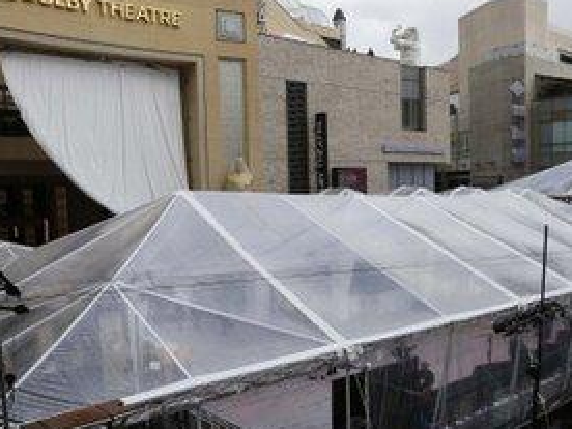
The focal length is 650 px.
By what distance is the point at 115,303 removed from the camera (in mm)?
9754

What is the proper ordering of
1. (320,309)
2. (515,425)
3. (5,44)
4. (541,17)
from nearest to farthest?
(320,309) < (515,425) < (5,44) < (541,17)

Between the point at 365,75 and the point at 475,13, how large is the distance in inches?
1560

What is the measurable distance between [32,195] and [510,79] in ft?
149

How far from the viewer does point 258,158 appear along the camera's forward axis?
30218 millimetres

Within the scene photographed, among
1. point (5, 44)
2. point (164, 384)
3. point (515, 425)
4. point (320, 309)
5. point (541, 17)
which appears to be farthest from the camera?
point (541, 17)

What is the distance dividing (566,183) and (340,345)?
109ft

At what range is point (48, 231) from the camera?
35.4m

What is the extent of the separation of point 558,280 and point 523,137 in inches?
1994

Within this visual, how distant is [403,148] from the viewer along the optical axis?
3983 cm

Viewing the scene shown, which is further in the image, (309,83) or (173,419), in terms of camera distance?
(309,83)

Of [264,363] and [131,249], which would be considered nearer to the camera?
[264,363]

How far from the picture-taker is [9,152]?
102 ft

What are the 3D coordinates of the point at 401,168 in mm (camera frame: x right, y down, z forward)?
(7285, -2841, 40477)

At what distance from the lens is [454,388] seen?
11.4m

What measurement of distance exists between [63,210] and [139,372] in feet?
94.1

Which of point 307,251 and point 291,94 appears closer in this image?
point 307,251

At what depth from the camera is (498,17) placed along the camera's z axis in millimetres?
67956

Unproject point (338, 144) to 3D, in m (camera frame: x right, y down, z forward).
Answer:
(3.06, -3.90, 36.62)

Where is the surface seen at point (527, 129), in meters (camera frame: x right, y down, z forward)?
(23.32, -8.22, 60.89)

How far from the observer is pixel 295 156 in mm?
35258

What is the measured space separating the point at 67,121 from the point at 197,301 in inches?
711

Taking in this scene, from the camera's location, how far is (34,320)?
32.4 ft
